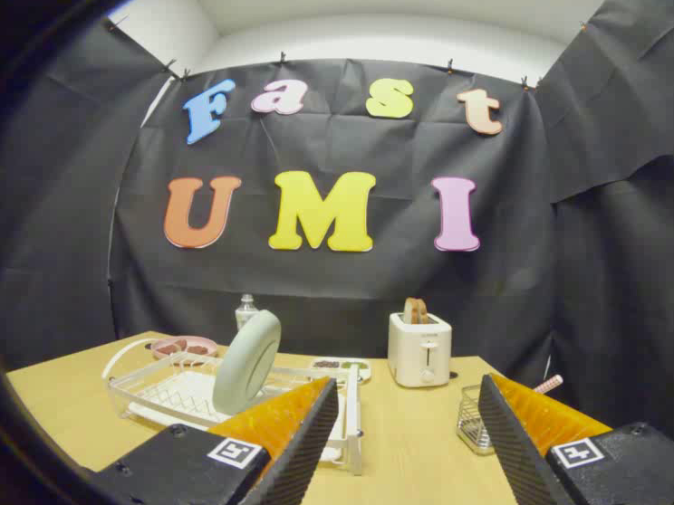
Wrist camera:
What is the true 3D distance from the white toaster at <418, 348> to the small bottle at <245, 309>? 429 millimetres.
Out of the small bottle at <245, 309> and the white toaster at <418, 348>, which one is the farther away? The small bottle.
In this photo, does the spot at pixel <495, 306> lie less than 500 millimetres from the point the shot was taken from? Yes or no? No.
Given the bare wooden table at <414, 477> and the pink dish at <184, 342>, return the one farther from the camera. The pink dish.
